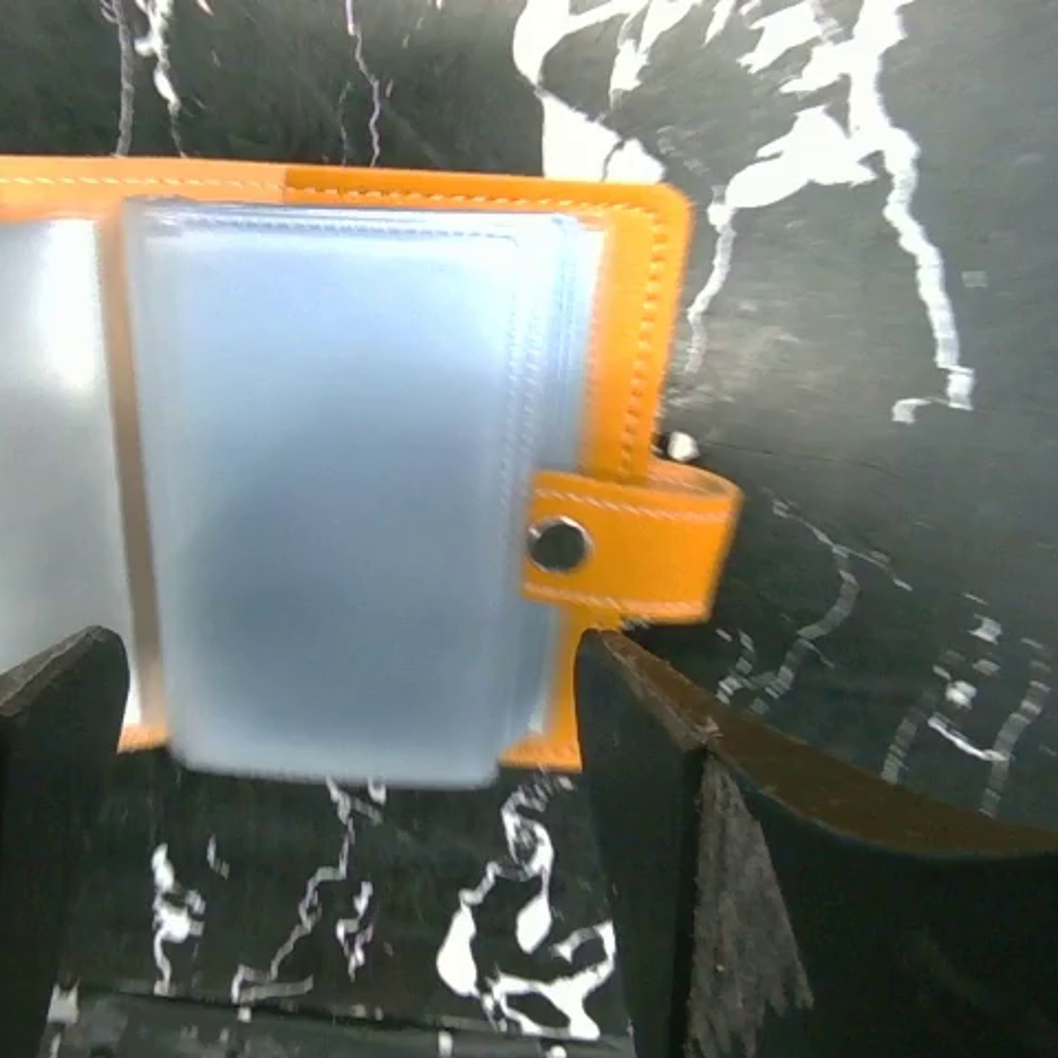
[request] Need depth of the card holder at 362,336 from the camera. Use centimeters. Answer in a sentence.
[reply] The depth of the card holder at 362,336 is 13.9cm.
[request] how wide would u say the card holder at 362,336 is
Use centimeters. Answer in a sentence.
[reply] Edge to edge, the card holder at 362,336 spans 6.0cm.
